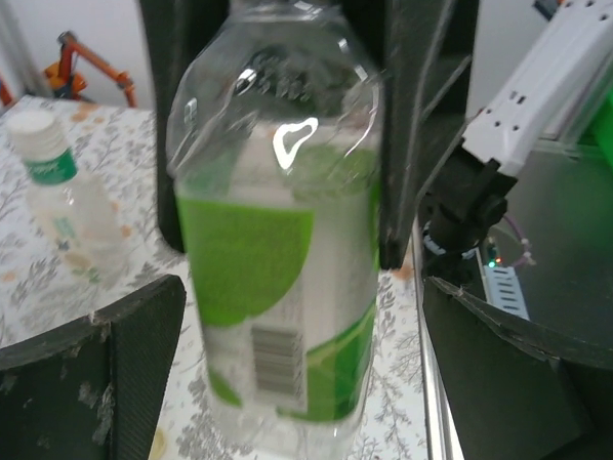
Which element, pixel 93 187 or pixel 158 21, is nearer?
pixel 158 21

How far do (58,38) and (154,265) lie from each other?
0.530 meters

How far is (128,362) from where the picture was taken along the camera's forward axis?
0.099m

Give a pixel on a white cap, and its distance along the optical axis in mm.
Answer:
(34, 125), 333 mm

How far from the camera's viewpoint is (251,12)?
89mm

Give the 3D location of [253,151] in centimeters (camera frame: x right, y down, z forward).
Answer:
(-1.1, -1.7, 8.5)

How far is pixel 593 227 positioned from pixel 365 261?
0.634 meters

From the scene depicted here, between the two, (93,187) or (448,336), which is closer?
(448,336)

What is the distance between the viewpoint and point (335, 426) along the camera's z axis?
0.122 m

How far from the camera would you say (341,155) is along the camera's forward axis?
84 mm

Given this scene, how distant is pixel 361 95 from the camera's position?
8.5 centimetres

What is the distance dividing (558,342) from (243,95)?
0.279ft

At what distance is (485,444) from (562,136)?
2.484 feet

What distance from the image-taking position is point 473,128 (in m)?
0.426

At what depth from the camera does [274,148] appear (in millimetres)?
83

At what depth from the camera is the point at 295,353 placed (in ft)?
0.353

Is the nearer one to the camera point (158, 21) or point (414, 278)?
point (158, 21)

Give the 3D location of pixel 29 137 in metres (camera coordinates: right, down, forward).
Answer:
(-0.233, -0.077, 0.330)
